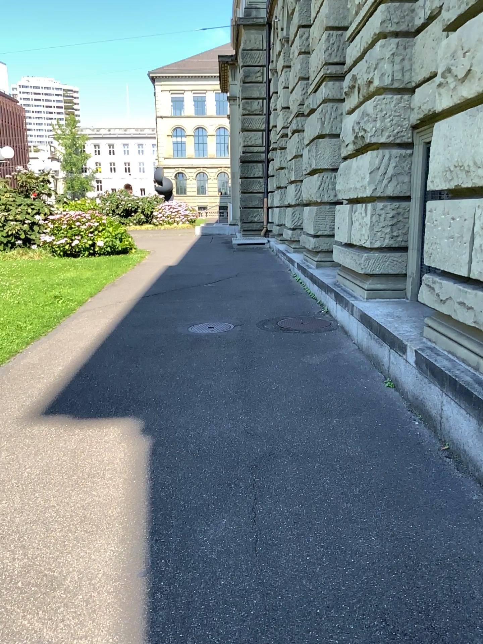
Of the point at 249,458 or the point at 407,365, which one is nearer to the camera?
the point at 249,458

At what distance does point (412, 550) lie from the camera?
2.25 metres

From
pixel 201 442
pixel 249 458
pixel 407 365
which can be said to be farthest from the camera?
pixel 407 365

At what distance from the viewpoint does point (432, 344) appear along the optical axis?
11.9 feet

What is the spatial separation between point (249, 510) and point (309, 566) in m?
0.49

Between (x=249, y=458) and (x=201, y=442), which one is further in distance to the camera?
(x=201, y=442)

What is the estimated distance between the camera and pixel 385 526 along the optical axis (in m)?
2.43

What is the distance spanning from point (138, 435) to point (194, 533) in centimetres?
116

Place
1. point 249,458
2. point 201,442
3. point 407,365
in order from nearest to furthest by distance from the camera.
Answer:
point 249,458 → point 201,442 → point 407,365

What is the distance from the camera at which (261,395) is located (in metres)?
4.12

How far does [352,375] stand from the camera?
4449 mm

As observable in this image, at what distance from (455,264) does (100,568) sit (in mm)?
2597

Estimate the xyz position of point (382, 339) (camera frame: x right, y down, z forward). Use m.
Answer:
(1.26, 0.22, 4.75)

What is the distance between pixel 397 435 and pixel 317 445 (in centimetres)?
52

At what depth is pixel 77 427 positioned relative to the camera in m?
3.64

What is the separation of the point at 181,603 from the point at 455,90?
311 centimetres

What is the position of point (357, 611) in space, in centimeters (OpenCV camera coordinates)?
(42, 108, 195)

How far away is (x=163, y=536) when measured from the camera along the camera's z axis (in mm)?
2447

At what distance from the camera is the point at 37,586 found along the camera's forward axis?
2.14m

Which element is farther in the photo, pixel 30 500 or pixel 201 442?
pixel 201 442

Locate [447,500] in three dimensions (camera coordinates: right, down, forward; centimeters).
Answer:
(101, 90, 261)

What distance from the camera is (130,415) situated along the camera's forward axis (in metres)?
3.84

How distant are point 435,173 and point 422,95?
5.42 feet
